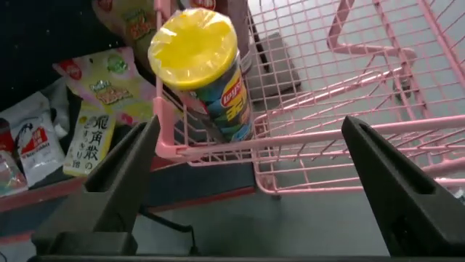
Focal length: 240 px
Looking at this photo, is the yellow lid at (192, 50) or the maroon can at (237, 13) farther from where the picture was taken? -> the maroon can
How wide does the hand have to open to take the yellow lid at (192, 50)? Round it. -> roughly 7 centimetres
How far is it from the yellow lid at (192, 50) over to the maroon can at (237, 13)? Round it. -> roughly 15 centimetres
